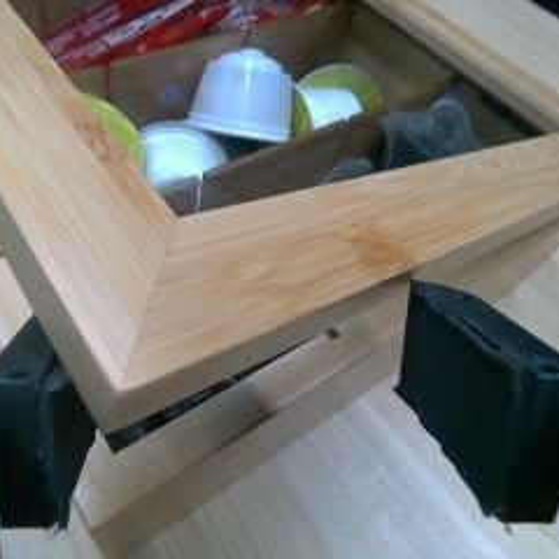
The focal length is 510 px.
object width the cup at (241, 105) - 4.0 cm
distance from camera to the cup at (241, 105) - 20.9 cm
